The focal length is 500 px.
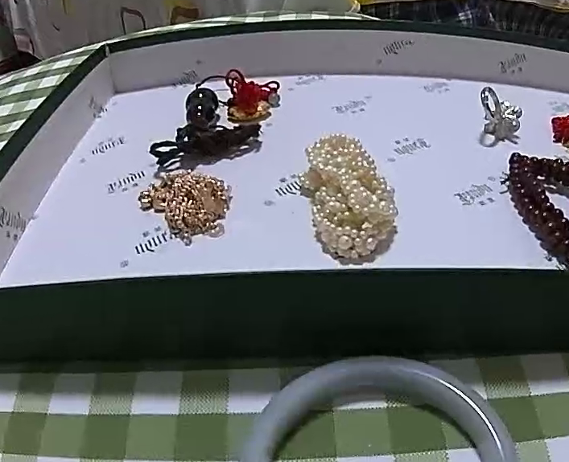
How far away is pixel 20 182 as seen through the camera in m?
0.20

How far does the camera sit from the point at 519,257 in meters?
0.16

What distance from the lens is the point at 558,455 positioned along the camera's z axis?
0.347 ft

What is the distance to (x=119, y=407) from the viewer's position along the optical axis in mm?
130

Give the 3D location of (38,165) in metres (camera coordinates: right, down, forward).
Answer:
(-0.116, -0.036, 0.213)

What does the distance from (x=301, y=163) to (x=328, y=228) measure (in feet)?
0.18

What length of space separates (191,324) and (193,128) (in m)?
0.12

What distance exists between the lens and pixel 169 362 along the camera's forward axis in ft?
0.46

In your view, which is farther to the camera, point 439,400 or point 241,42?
point 241,42

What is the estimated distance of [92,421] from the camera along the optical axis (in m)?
0.13

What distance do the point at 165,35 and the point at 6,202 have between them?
14.5 cm

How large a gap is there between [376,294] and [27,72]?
0.37 metres

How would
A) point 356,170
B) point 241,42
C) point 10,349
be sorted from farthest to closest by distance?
1. point 241,42
2. point 356,170
3. point 10,349

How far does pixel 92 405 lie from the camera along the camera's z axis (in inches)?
5.16

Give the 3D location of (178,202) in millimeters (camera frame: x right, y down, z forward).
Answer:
(-41, -12, 190)

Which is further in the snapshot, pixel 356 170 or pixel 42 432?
pixel 356 170

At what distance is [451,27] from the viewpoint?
0.876ft

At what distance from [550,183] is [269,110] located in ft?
0.47

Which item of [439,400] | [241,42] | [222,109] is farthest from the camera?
[241,42]

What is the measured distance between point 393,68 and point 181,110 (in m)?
0.12

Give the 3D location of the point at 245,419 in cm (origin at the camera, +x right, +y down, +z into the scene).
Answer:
(-1.1, 4.9, 12.4)

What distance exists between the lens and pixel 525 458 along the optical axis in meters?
0.11

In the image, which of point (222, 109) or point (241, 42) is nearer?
point (222, 109)
